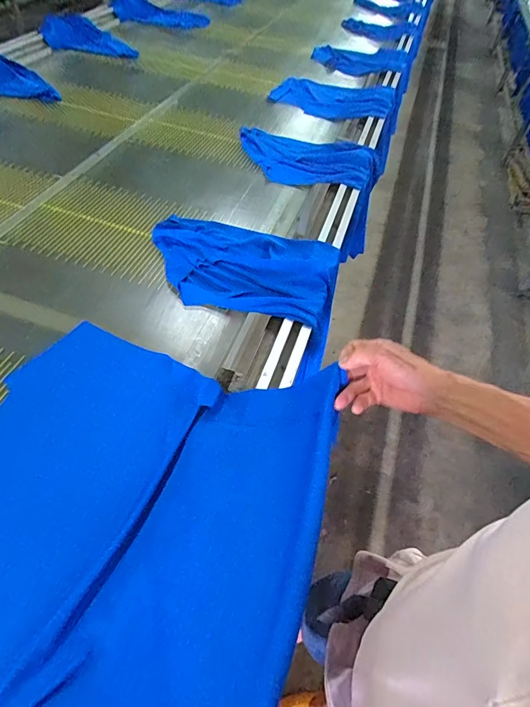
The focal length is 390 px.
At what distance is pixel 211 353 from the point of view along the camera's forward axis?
0.675 metres

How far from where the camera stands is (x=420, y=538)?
1.283m

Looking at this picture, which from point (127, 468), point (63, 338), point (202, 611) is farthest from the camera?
point (63, 338)

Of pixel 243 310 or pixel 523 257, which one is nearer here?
pixel 243 310

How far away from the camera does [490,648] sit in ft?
0.695

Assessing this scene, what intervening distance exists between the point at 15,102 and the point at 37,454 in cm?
110.4

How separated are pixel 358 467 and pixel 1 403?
1124mm

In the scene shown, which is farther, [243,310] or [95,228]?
[95,228]

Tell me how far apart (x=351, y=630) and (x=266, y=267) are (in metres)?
0.597

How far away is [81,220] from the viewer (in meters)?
0.861

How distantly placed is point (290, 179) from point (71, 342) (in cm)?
69.8

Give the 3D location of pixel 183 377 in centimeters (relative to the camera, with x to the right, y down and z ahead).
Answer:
(-12.8, 3.8, 61.7)

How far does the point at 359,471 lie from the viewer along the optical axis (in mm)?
1376

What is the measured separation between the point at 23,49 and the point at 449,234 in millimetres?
2273

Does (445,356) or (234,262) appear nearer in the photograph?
(234,262)

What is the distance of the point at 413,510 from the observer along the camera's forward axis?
1321 mm

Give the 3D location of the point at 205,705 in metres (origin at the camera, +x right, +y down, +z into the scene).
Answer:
(-0.053, 0.311, 0.349)

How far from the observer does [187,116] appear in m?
1.139

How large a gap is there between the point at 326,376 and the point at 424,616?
0.261 m

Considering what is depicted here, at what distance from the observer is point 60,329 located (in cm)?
69.9

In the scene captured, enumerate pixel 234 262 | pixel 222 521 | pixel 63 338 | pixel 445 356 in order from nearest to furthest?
pixel 222 521, pixel 63 338, pixel 234 262, pixel 445 356

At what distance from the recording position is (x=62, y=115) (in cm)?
111.6

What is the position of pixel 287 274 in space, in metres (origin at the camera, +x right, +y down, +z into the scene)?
(0.043, -0.152, 0.756)
